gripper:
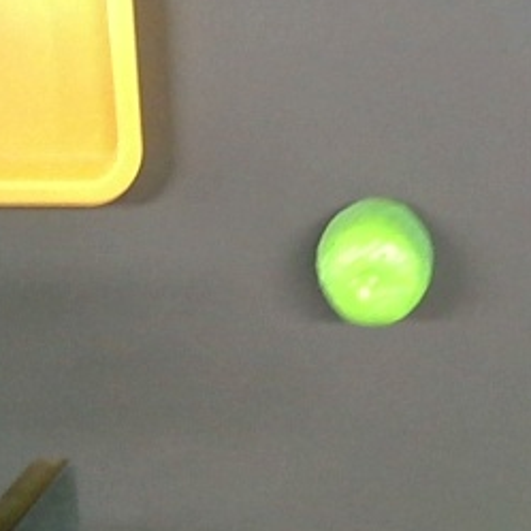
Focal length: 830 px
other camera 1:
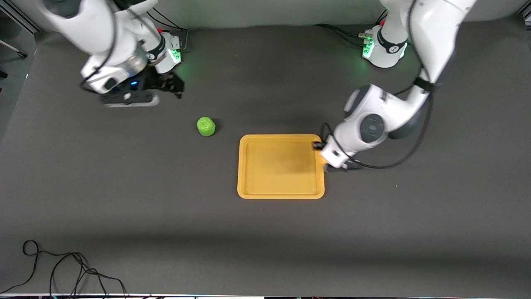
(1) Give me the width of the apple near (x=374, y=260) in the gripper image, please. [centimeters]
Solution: 7.4 centimeters
